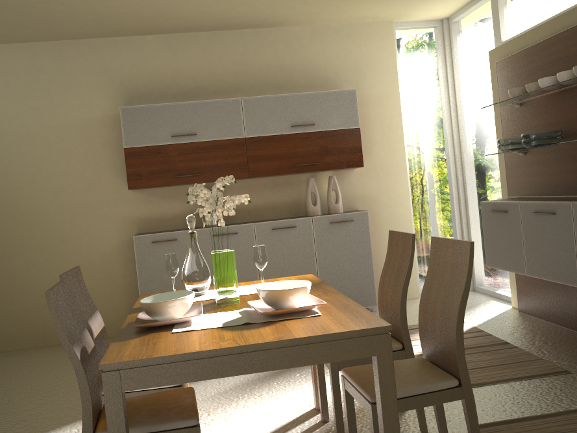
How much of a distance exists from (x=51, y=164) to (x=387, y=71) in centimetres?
359

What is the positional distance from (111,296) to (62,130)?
1.72 metres

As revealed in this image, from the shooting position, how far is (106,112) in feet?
18.7

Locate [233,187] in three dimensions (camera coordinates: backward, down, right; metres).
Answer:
(-5.91, -0.30, -0.57)

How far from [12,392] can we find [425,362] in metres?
3.24

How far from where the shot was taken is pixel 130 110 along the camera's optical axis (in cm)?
539

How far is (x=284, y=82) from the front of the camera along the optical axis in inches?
235

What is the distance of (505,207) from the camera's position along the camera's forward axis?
15.2 ft

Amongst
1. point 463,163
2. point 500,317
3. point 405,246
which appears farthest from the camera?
point 463,163

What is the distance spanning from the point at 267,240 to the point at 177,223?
0.96m

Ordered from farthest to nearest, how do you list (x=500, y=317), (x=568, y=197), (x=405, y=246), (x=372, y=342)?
(x=500, y=317)
(x=568, y=197)
(x=405, y=246)
(x=372, y=342)

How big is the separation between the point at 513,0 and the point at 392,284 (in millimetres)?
3358

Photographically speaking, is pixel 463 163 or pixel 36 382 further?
pixel 463 163

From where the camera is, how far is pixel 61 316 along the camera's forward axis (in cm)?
215

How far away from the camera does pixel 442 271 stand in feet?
8.34

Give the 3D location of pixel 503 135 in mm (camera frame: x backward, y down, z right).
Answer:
(-5185, -727, 1923)

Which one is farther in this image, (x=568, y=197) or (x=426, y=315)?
(x=568, y=197)

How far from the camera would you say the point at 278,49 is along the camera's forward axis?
594 centimetres

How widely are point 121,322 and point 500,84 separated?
4.26 metres

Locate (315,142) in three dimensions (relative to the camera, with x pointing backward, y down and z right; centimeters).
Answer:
(-568, -73, 27)

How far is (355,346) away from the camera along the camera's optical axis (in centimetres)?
202

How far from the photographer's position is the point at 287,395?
3696mm
